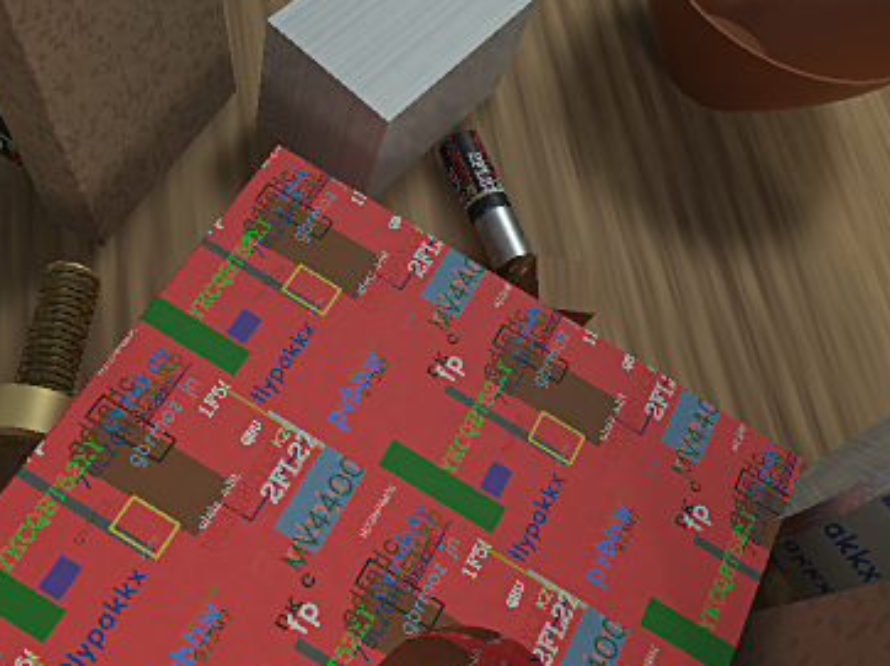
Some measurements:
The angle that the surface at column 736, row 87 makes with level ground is 59°.
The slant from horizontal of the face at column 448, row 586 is 0°.
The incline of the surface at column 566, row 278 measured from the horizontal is 0°.
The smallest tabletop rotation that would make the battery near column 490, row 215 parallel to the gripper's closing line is 71°.
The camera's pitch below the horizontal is 60°.
